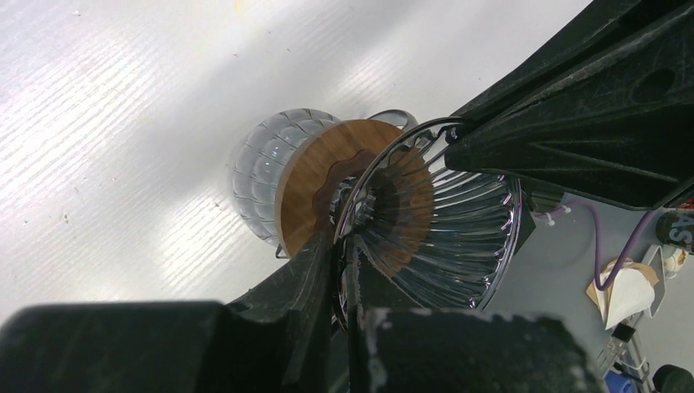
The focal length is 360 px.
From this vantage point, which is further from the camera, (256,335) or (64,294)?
(64,294)

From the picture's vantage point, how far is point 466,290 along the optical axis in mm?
188

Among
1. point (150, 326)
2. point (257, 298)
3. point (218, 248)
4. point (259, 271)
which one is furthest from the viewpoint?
point (259, 271)

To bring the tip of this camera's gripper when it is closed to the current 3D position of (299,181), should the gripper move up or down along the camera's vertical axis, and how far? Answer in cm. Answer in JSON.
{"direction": "up", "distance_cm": 2.6}

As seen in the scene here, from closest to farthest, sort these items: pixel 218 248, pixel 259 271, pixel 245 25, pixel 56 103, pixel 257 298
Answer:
pixel 257 298
pixel 56 103
pixel 245 25
pixel 218 248
pixel 259 271

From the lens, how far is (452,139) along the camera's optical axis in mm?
155

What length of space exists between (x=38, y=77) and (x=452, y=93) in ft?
1.061

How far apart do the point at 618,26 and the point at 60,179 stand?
0.284 m

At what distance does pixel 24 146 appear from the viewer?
0.673ft

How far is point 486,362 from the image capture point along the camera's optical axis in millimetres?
31

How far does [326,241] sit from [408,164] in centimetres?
6.8

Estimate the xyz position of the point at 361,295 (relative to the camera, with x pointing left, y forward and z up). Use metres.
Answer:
(-0.002, 0.082, -0.022)

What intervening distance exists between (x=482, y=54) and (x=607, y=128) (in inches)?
11.42

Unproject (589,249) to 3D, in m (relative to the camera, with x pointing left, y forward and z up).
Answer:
(-0.378, 0.558, -0.077)

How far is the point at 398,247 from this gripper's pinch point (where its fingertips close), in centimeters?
5.2

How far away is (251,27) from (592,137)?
22.8 centimetres

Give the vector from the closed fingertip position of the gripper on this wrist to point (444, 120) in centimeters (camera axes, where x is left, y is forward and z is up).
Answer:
(-4.4, 0.2, 5.0)

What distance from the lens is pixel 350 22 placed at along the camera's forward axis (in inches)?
11.38

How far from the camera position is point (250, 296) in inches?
3.24

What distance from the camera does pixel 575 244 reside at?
534 mm

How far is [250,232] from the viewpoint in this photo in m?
0.280

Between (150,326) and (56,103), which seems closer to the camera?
(150,326)

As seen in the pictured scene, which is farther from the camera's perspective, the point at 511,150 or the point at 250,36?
the point at 250,36

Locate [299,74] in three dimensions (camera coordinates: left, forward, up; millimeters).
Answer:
(41, 276, 99)

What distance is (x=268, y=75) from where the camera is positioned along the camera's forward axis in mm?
265

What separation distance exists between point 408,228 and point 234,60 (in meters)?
0.172

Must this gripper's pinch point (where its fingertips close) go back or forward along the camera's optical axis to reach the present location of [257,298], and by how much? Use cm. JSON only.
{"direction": "back", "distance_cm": 6.9}
